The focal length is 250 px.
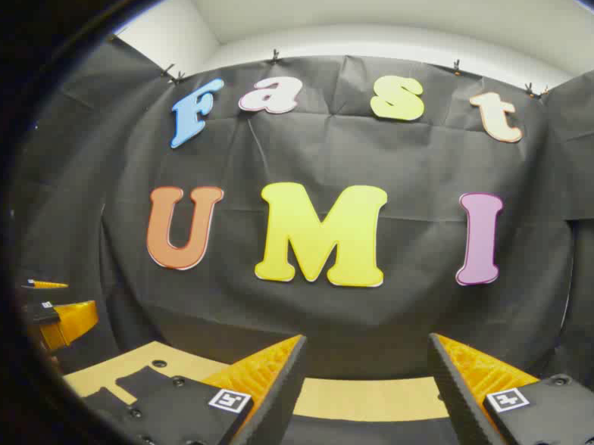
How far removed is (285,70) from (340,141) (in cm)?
59.0

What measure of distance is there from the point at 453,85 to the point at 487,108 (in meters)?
0.236

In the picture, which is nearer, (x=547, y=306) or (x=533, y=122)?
(x=547, y=306)

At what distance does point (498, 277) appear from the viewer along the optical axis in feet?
1.899

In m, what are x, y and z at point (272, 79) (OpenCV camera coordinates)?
(-0.176, -0.766, 0.981)

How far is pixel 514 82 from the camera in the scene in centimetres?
84.7

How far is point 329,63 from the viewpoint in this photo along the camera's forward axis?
0.946 meters

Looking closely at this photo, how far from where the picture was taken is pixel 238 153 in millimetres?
839

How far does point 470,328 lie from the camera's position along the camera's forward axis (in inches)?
21.95

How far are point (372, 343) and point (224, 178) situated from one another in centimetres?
77.1

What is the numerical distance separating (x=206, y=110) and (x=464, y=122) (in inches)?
45.64

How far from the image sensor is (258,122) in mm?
865

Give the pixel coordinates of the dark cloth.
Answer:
[154, 314]

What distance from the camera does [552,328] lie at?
43.3cm

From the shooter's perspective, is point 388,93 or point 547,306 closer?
point 547,306

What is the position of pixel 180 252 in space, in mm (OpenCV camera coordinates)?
(-398, 101, 745)

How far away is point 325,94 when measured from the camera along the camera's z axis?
90.9cm
